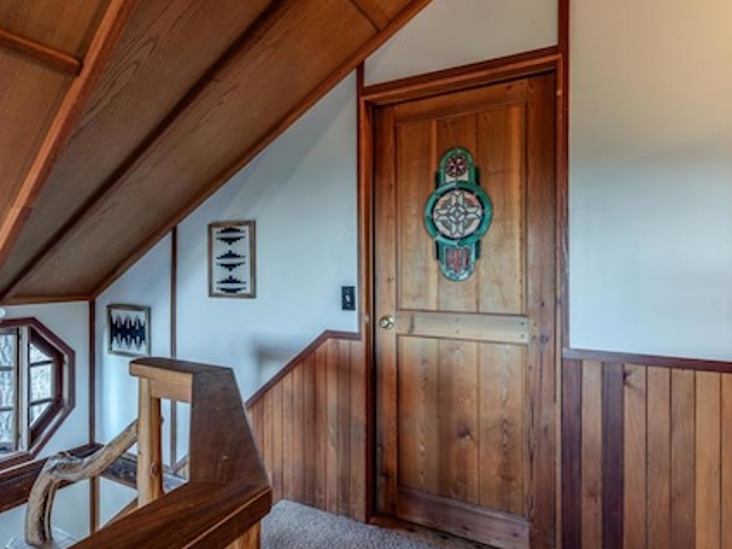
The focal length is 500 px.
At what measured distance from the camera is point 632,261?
72.8 inches

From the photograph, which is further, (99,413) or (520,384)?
(99,413)

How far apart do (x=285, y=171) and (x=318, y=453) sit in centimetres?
139

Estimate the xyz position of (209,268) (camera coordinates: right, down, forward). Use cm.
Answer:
(-90, -4, 279)

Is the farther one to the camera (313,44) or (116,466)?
(116,466)

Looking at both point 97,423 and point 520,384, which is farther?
point 97,423

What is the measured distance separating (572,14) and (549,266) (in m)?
0.94

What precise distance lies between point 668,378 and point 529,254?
631 millimetres

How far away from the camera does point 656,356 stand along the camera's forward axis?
1.82 metres

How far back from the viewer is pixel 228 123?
2247 millimetres

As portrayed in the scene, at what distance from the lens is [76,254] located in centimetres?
271

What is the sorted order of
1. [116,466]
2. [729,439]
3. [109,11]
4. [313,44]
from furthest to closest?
[116,466]
[313,44]
[729,439]
[109,11]

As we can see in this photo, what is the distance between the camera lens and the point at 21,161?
152 cm

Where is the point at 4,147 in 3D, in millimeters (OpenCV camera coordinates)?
(-1114, -390, 1443)

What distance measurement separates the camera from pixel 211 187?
2692 millimetres

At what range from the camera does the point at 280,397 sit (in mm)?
2491

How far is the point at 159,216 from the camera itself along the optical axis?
2.77 meters

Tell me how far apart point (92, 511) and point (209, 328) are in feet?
5.91

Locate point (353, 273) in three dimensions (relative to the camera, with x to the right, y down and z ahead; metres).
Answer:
(-0.07, -0.01, 2.33)

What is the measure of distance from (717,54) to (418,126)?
1.05 m

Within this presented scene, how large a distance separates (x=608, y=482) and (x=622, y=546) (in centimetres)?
22

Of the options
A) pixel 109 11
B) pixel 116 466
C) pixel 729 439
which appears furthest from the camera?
pixel 116 466

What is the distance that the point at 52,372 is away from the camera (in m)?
3.22
